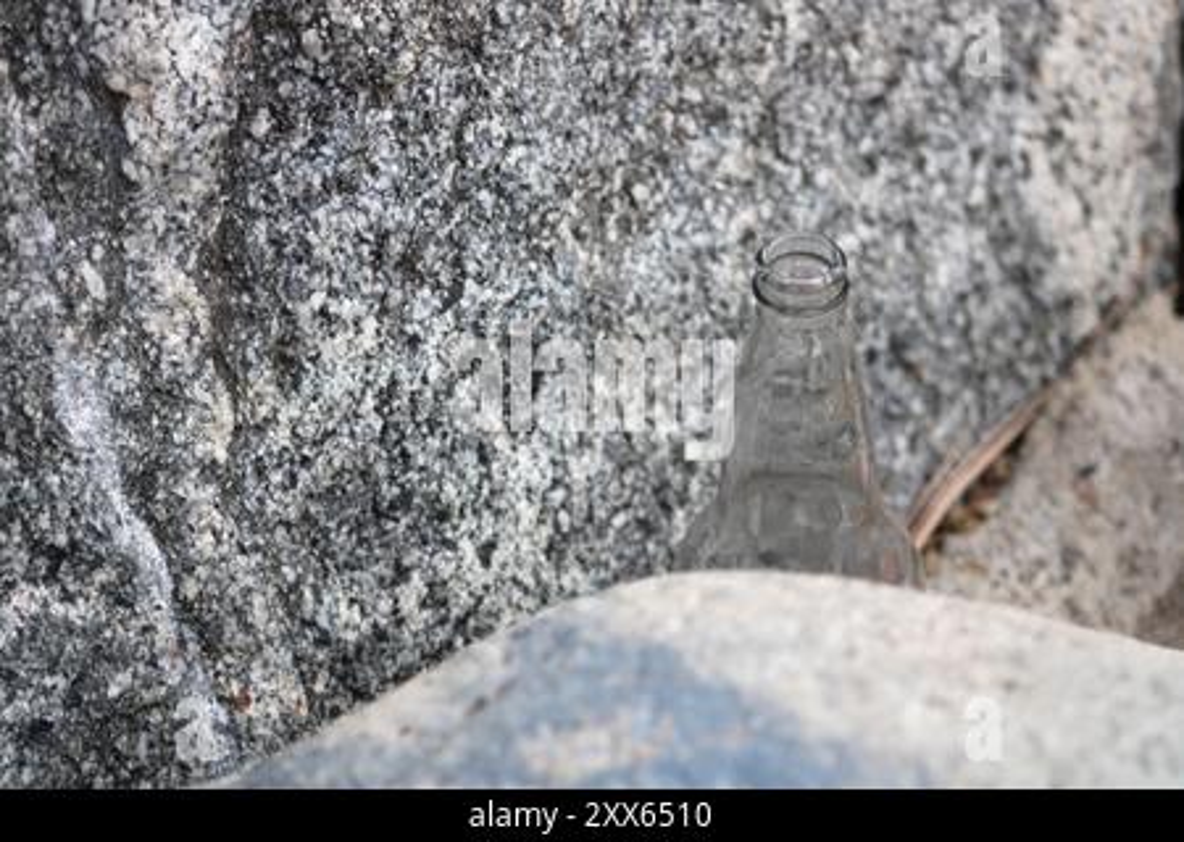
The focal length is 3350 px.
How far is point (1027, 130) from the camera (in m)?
1.134
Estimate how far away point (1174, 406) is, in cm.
116.9
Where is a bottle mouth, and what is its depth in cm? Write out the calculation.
Pixel: (801, 274)
Opposite edges: (753, 277), (845, 272)
Size in pixels = √((845 − 753)² + (277 − 272)²) = 92 px
Actual size ≈ 2.6 cm
Distance = focal length × actual size / size in pixels = 3350 × 2.6 / 92 = 94.7 cm
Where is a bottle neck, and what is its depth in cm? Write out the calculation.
Pixel: (801, 398)
Opposite edges: (793, 309), (809, 477)
Size in pixels = √((809 − 793)² + (477 − 309)²) = 169 px
Actual size ≈ 4.9 cm
Distance = focal length × actual size / size in pixels = 3350 × 4.9 / 169 = 97.1 cm
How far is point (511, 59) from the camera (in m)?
0.979
